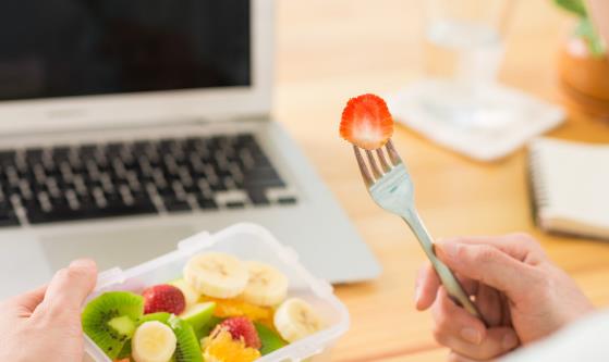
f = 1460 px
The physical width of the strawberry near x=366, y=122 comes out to 32 millimetres.
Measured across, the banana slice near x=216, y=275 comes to 29 millimetres.
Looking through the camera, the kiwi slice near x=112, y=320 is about 912 millimetres away.
